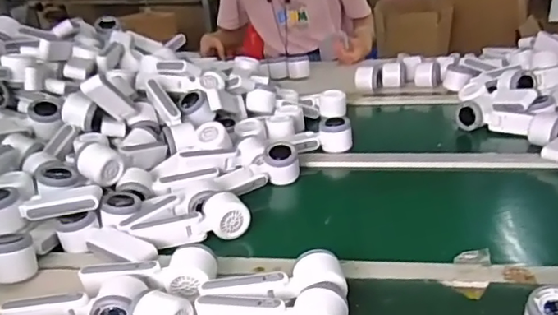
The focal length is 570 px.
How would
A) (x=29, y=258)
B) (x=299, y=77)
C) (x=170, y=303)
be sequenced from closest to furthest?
1. (x=170, y=303)
2. (x=29, y=258)
3. (x=299, y=77)

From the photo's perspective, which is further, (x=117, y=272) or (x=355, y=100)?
(x=355, y=100)

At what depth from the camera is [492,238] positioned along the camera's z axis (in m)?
1.106

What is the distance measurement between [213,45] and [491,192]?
3.412 ft

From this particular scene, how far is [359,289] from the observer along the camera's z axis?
678 mm

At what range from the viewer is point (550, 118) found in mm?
994

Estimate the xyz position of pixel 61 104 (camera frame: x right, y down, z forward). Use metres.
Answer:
(-0.386, -0.090, 1.036)

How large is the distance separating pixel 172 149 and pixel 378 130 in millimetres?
640

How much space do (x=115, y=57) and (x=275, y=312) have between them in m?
0.827

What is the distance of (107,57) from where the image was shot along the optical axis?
1220 mm

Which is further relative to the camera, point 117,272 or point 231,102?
point 231,102

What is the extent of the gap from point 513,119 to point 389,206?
27.7cm

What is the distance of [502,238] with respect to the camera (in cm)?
111.6

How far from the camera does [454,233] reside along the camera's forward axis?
113.4cm

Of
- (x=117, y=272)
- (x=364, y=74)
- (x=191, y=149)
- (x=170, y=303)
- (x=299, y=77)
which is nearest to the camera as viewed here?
(x=170, y=303)

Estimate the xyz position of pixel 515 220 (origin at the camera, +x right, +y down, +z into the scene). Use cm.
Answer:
(49.3, 13.2, 115.4)

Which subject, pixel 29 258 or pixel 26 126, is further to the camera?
pixel 26 126

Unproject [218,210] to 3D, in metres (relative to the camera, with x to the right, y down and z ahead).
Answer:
(-0.085, 0.078, 0.807)

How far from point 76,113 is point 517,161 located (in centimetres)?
76.3

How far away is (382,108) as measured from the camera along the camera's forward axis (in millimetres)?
1448

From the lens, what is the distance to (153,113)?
107.6 cm

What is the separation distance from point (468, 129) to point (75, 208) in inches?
29.36

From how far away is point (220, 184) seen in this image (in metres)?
0.924
